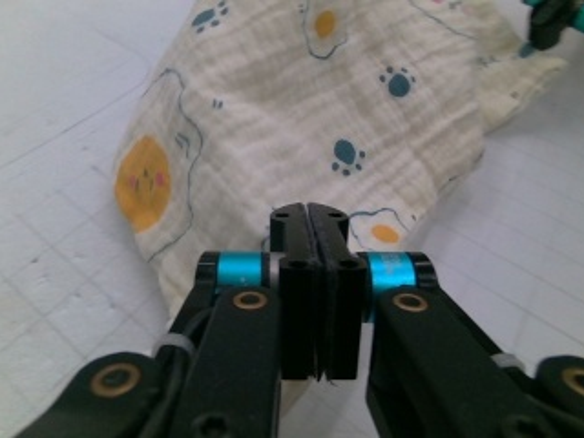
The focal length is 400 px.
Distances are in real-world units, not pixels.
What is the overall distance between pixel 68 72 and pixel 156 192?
0.133 m

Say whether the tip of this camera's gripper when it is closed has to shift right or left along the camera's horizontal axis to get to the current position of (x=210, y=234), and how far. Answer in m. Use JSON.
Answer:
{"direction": "left", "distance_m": 0.029}

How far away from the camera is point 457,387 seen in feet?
0.177

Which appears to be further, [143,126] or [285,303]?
[143,126]

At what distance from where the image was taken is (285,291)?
0.262ft

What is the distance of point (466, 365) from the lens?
5.8 centimetres

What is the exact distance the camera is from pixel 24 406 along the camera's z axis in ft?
0.392

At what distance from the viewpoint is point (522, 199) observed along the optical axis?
0.204 meters

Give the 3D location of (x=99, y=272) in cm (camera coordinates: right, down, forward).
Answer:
(-7.6, 2.1, 15.1)

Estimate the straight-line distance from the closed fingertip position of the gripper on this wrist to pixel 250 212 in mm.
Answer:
20

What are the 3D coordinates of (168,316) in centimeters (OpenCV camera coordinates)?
(-4.5, 3.5, 14.0)

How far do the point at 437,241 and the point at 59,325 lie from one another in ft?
0.515

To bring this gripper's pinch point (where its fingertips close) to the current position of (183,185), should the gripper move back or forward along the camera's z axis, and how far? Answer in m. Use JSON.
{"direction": "forward", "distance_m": 0.027}

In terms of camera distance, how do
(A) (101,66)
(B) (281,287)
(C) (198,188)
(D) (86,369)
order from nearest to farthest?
(D) (86,369)
(B) (281,287)
(C) (198,188)
(A) (101,66)

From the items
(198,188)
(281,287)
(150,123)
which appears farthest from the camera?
(150,123)

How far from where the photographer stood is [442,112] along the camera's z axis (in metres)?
0.176

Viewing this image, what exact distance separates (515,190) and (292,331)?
17.4 cm

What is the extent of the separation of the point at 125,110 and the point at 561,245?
0.745ft

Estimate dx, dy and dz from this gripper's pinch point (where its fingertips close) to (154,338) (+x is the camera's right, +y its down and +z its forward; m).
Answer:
(-0.051, 0.035, 0.024)

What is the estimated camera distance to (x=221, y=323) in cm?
6.5

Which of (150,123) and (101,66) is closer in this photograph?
(150,123)

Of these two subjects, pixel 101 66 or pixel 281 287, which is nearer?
pixel 281 287

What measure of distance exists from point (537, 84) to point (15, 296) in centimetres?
28.3

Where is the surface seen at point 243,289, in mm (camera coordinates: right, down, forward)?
(-9, 13, 75)

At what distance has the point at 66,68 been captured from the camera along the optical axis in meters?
0.227

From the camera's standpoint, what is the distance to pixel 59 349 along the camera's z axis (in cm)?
13.1

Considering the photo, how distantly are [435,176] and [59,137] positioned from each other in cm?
18.1
